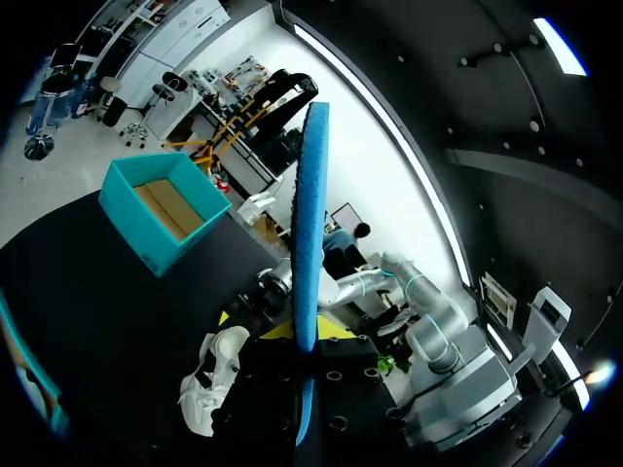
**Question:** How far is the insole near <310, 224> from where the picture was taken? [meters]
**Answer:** 0.060 m

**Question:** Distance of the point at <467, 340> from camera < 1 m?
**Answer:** yes

